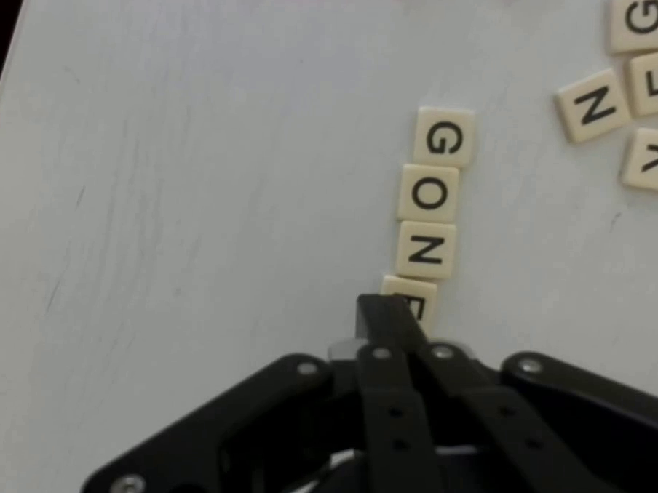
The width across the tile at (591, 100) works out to 2.0 centimetres.
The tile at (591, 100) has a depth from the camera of 17.4 centimetres.
